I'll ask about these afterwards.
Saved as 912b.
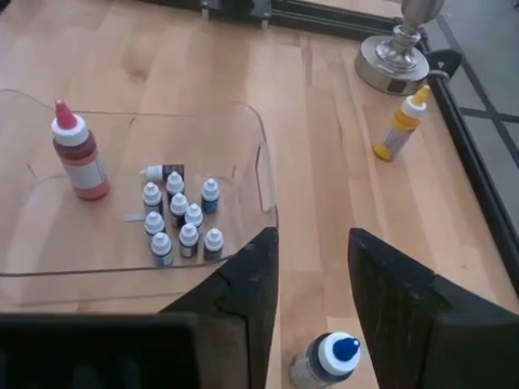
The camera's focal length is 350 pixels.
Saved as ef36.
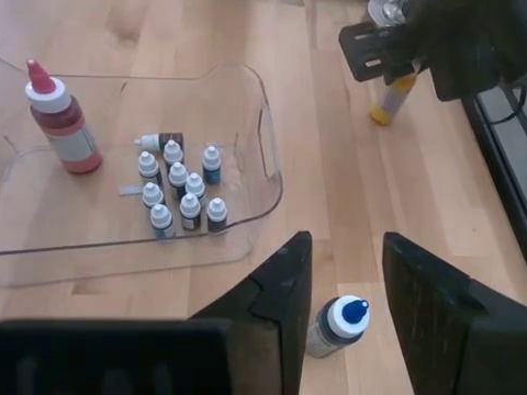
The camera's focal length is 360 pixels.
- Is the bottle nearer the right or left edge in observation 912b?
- left
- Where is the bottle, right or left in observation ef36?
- left
